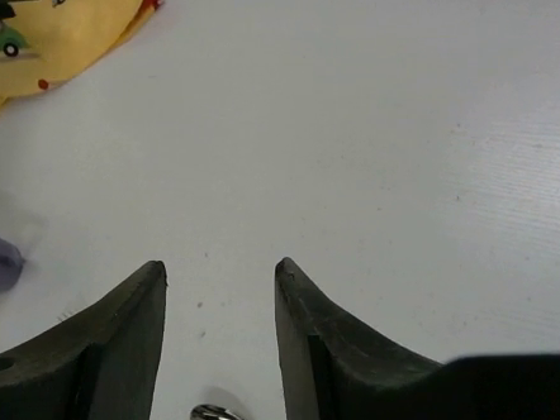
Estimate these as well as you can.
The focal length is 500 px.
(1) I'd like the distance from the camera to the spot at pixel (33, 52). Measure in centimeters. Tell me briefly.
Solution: Around 58.5 cm.
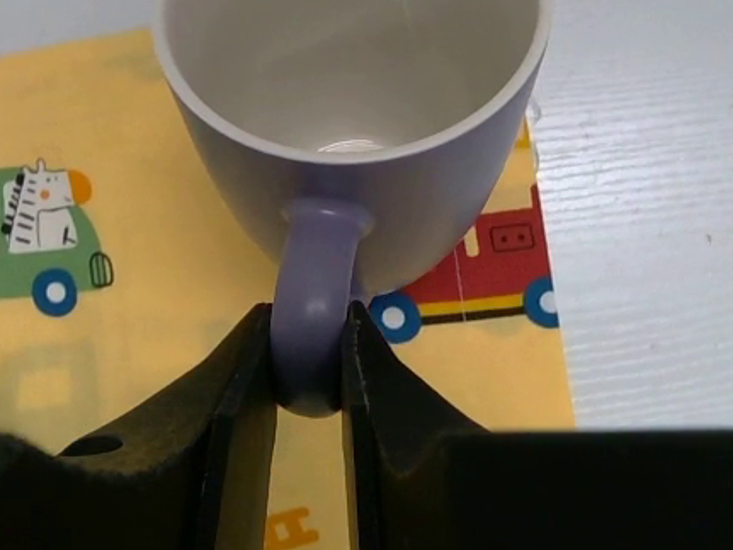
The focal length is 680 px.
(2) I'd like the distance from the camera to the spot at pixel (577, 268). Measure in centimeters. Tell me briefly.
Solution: Around 24.3 cm.
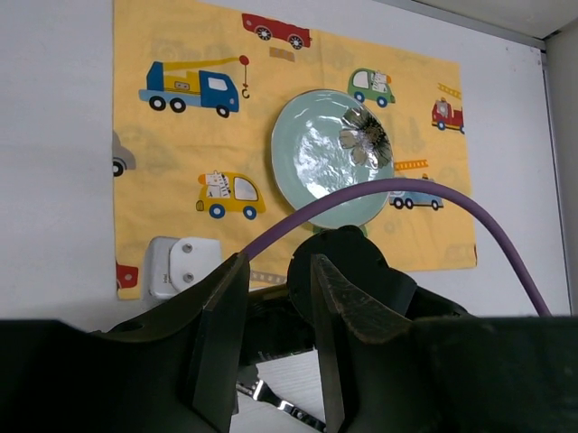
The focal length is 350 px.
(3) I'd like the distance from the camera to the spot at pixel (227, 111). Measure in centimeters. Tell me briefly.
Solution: Around 45.0 cm.
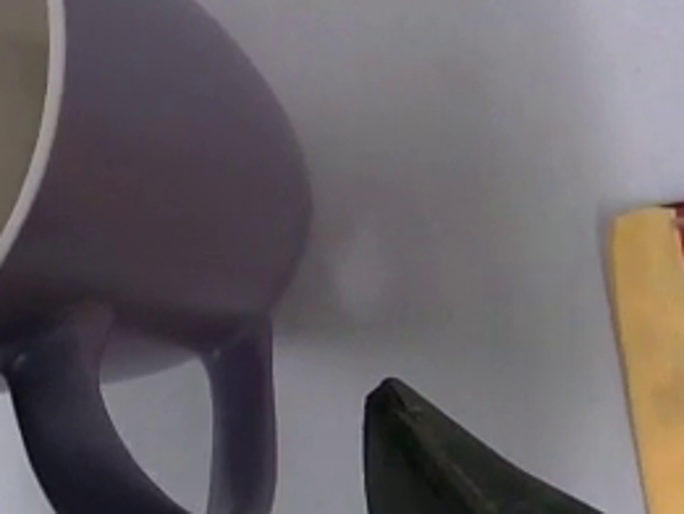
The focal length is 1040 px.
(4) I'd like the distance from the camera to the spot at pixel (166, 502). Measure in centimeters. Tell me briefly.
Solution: Around 14.3 cm.
